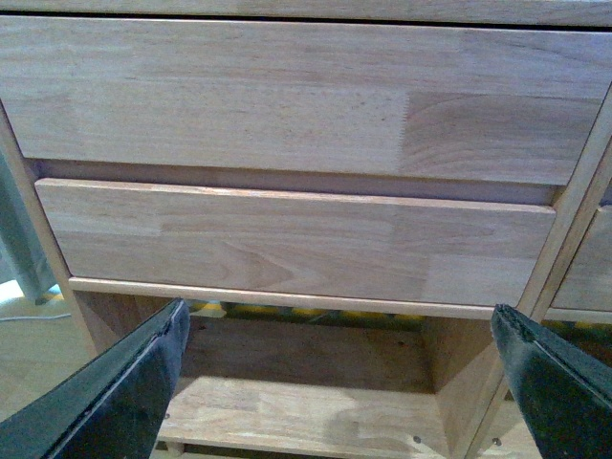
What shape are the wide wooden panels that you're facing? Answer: They are long rectangles.
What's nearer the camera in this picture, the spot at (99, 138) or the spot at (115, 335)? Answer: spot at (99, 138)
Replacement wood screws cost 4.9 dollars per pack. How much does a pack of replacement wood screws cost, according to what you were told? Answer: A pack costs 4.9 dollars.
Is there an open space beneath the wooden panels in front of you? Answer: Yes, there is an open space below the lowest wooden panel.
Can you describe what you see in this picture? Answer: I see a light wooden cabinet with wide, plain horizontal panels above an open bottom compartment, with two dark gripper fingers at the lower left and right.
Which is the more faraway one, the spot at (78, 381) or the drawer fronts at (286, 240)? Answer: drawer fronts at (286, 240)
